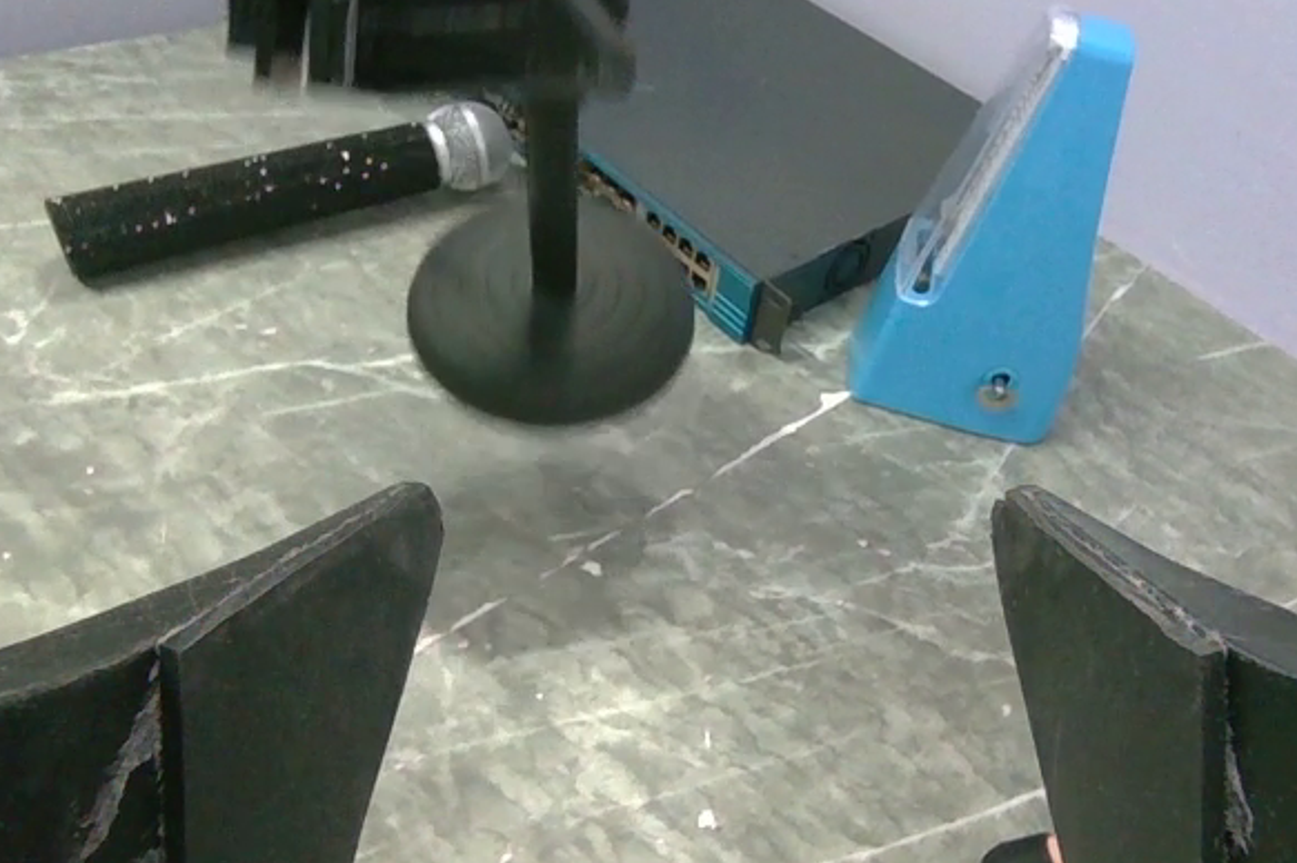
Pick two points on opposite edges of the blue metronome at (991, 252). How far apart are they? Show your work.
Real size ≈ 20.1 cm
Endpoints: (944, 423), (1059, 12)
Size in pixels = √((1059 − 944)² + (423 − 12)²) = 427 px
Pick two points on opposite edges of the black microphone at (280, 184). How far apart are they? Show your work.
Real size ≈ 4.0 cm
Endpoints: (273, 152), (291, 225)
Size in pixels = √((291 − 273)² + (225 − 152)²) = 75 px
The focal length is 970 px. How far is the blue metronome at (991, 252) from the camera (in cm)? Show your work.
Distance = focal length × real size / size in pixels = 970 × 20.1 / 427 = 45.7 cm
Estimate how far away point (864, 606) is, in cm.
41.3
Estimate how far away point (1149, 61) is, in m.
0.61
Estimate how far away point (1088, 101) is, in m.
0.40
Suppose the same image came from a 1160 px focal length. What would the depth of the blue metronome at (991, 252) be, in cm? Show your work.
Distance = focal length × real size / size in pixels = 1160 × 20.1 / 427 = 54.6 cm
